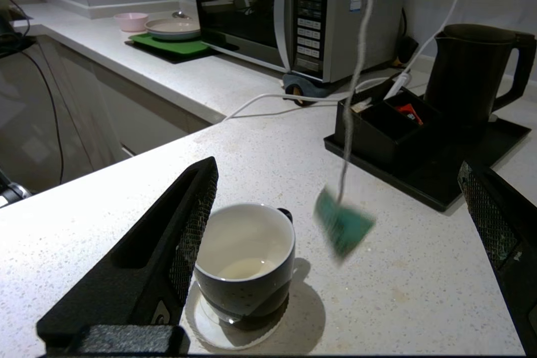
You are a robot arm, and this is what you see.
**Please provide the camera-relative position of the kettle as an (x, y, z) triple in millimeters, using the convention x right, y down, z forward.**
[266, -227, 518]

**Compute the position of the green tag relative to the camera in millimeters. Axis convention: x right, y down, z forward.**
[56, 54, 421]

**Using the camera axes x right, y down, z forward, what are the x, y, z coordinates of the cup in millimeters?**
[-61, 62, 293]

